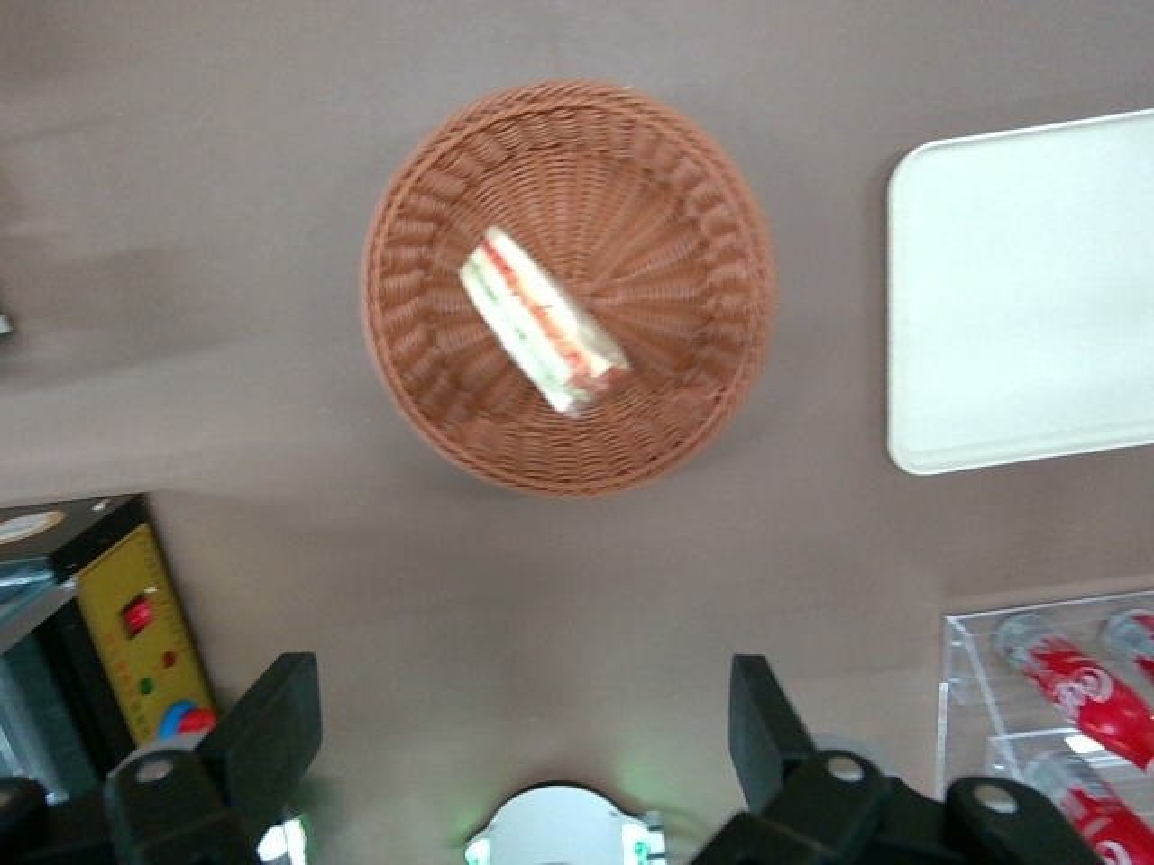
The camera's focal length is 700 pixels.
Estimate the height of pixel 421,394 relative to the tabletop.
1.4 inches
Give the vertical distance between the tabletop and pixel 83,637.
4.5 inches
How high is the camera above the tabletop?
22.0 inches
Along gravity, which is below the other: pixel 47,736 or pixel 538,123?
Pixel 538,123
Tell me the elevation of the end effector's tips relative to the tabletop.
16.5 inches
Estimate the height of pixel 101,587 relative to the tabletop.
3.2 inches
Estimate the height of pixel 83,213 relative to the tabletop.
0.0 inches
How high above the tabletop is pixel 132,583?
2.0 inches
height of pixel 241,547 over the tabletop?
0.0 inches
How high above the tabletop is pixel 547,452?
1.1 inches
